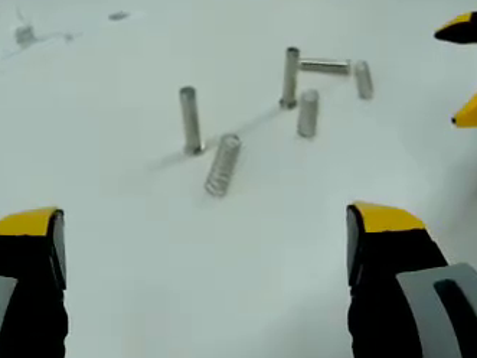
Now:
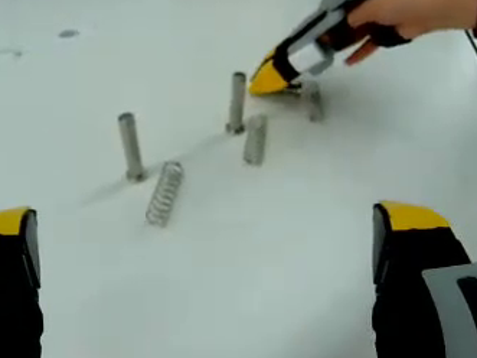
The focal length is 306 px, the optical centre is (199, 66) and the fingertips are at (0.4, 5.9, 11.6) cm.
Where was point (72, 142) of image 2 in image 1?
[129, 118]
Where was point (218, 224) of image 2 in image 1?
[275, 194]
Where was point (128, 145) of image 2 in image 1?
[188, 118]
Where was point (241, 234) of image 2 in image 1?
[296, 204]
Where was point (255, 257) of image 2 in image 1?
[310, 226]
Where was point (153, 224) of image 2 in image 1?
[212, 195]
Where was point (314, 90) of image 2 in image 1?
[363, 67]
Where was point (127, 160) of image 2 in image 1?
[185, 134]
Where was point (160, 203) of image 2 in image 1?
[219, 175]
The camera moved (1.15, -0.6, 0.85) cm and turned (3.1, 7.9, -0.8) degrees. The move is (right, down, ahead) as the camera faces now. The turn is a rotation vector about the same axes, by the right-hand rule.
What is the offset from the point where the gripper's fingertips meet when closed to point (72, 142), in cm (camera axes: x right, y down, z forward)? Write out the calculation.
Same point in image 1: (129, 118)
Lens distortion: too large to triangulate
Estimated depth ≈ 25.7 cm
Right of the camera ≈ -11.6 cm
Down from the camera ≈ 6.9 cm
Offset = (right, down, depth) - fingertips = (-11.6, 6.9, 25.7) - (0.4, 5.9, 11.6) = (-12.0, 1.0, 14.1) cm
Between the fingers? no
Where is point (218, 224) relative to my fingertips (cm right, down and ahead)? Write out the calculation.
Same point in image 1: (275, 194)
Lens distortion: too large to triangulate
Estimated depth ≈ 18.6 cm
Right of the camera ≈ 1.3 cm
Down from the camera ≈ 10.6 cm
Offset = (right, down, depth) - fingertips = (1.3, 10.6, 18.6) - (0.4, 5.9, 11.6) = (0.9, 4.7, 7.0) cm
Between the fingers? no
